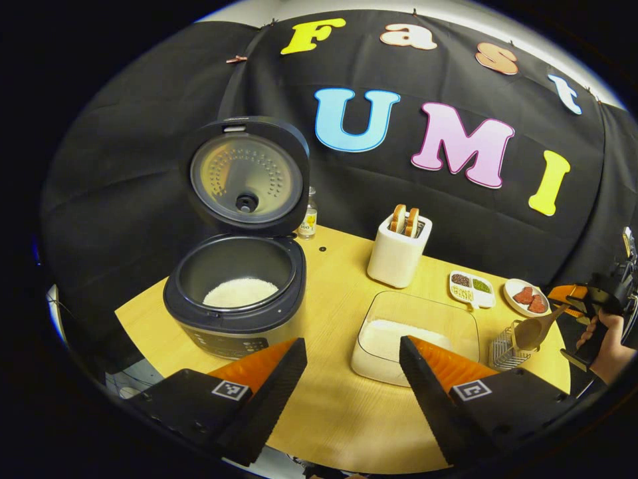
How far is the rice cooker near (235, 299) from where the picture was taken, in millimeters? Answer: Approx. 372 mm
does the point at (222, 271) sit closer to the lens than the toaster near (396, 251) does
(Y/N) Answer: Y
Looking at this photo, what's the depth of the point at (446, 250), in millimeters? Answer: Approx. 710 mm
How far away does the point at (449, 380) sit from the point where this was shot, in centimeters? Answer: Approx. 6.4 cm
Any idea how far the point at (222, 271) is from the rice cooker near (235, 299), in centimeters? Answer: Approx. 7.5 cm
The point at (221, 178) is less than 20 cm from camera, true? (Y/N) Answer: N
